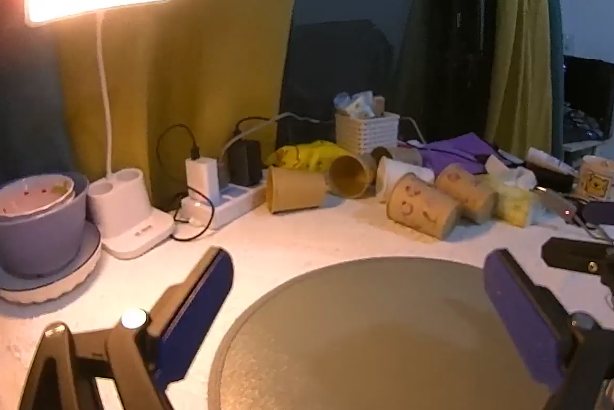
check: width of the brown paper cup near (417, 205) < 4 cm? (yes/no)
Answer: No
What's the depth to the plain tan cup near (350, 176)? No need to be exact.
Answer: The depth is 54 cm.
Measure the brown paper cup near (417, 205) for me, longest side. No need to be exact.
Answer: My estimate is 9 cm.
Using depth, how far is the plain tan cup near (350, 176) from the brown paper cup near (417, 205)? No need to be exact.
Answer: Best guess: 17 cm.
